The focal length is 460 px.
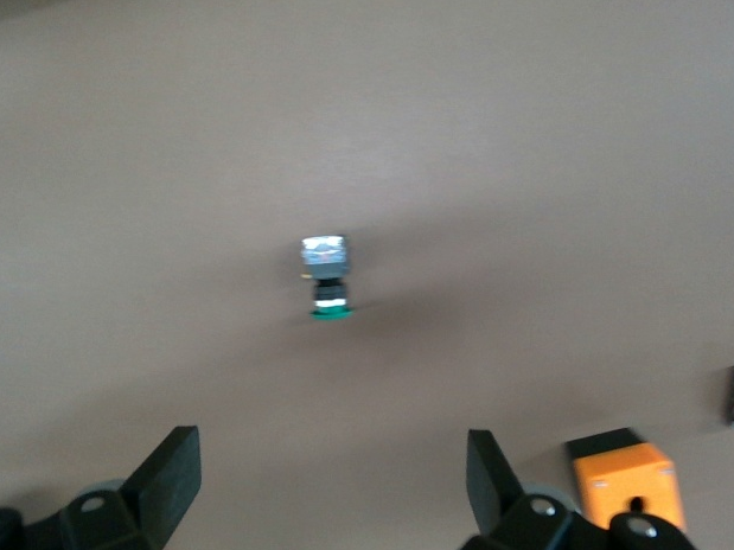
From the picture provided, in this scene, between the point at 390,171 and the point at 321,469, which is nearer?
the point at 390,171

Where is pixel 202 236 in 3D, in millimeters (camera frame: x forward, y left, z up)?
(449, 161, 38)

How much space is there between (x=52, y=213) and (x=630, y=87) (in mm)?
563

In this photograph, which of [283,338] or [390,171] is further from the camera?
[283,338]

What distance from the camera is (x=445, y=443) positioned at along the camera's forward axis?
1.578 ft

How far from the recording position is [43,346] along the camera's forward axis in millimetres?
471

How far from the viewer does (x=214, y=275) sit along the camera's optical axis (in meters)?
0.455

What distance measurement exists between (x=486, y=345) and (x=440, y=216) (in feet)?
0.454

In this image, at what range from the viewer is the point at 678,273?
0.445 meters

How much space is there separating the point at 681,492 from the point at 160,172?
0.630m

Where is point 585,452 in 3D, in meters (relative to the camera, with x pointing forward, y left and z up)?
(0.456, -0.219, -0.178)

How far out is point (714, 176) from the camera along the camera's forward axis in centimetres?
42.9

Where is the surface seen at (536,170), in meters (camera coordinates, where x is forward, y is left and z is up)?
(0.431, -0.160, 0.099)

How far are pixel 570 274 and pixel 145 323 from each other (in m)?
0.428

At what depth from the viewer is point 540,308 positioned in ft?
1.489

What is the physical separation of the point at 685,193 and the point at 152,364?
554 millimetres

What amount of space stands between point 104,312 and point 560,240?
1.507 ft

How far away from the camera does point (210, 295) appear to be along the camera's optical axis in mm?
458

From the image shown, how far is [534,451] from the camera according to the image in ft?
1.577

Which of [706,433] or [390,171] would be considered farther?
[706,433]

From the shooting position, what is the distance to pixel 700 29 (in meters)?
0.407
